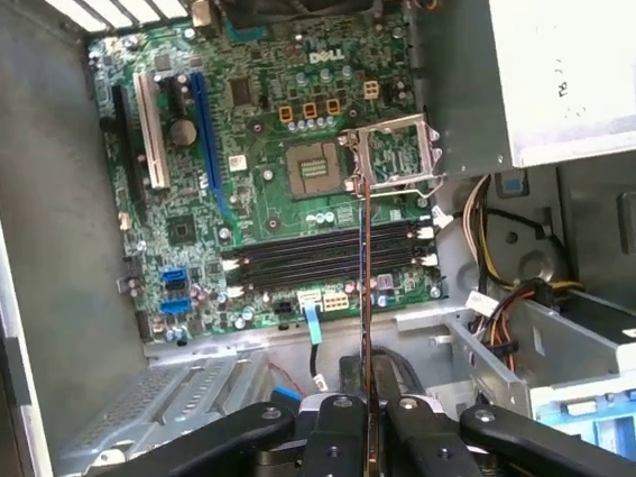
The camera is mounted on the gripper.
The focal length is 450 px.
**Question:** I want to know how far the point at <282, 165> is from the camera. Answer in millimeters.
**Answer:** I'd estimate 346 mm.

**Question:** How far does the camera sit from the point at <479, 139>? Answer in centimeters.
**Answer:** The camera is 23.9 cm from the point at <479, 139>.

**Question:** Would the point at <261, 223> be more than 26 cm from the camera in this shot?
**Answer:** yes

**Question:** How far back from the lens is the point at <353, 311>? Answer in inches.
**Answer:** Around 13.7 in.

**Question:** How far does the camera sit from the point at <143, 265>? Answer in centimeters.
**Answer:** Depth: 35.5 cm.

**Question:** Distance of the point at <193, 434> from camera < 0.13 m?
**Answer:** yes

